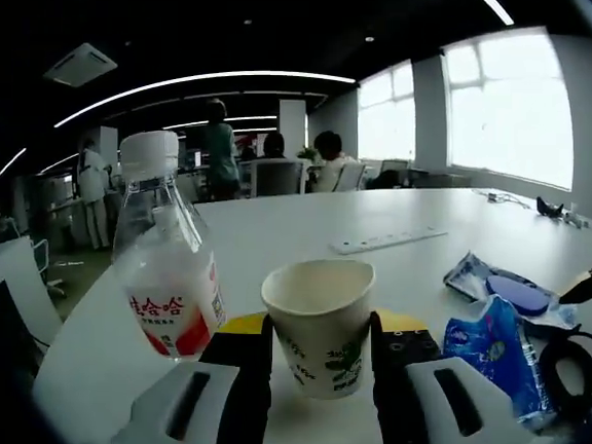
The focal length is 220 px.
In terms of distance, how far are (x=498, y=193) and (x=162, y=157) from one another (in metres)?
1.771

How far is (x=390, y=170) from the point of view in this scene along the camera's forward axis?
8.263ft

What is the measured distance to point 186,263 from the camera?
0.284ft

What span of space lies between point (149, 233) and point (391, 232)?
0.451 metres

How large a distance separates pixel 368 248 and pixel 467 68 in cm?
298.9

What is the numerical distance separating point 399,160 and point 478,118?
1258 mm

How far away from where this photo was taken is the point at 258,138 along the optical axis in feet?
18.268

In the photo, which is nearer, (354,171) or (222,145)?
(354,171)

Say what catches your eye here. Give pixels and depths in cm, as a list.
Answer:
- bottle [167,256]: 8.1 cm

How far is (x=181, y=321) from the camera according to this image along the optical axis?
8.4 cm

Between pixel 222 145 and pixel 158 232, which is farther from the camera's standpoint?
pixel 222 145

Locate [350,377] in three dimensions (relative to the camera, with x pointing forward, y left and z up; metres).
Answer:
(0.101, -0.030, -0.092)

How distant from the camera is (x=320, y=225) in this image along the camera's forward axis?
51.0cm

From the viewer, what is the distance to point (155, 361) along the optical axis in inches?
5.52

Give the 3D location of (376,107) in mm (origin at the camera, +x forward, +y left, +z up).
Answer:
(3532, -1496, 2193)

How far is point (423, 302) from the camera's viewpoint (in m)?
0.210

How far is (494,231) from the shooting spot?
0.392 meters

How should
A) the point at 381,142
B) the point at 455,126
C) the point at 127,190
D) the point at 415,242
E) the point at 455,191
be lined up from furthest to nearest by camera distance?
the point at 381,142 → the point at 455,126 → the point at 455,191 → the point at 415,242 → the point at 127,190
